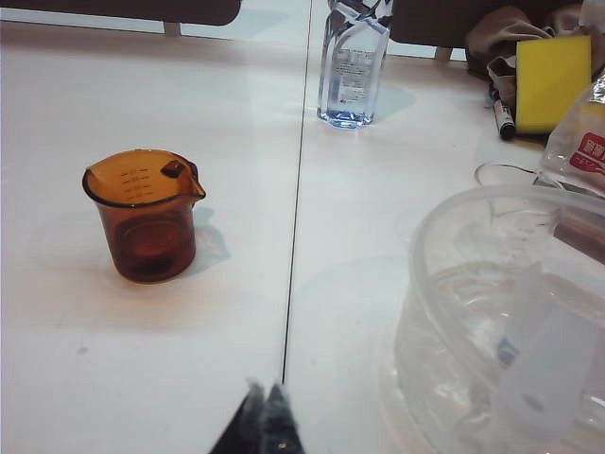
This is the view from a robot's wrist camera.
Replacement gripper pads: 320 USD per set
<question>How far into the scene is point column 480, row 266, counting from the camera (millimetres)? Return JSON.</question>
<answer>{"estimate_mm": 263}</answer>
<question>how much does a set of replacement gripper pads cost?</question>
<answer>A set of replacement gripper pads costs 320 USD.</answer>
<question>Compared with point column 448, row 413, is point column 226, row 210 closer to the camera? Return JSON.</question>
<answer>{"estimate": false}</answer>
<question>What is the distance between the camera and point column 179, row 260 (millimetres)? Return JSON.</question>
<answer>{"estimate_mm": 264}</answer>
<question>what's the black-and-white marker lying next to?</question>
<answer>The marker is lying next to the yellow block-shaped sponge.</answer>
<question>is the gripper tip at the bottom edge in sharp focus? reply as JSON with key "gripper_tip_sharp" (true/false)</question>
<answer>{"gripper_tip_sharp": false}</answer>
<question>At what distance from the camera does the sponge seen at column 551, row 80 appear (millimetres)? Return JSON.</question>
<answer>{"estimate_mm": 441}</answer>
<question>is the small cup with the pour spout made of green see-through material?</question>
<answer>No, the small cup with the spout is amber-brown, not green.</answer>
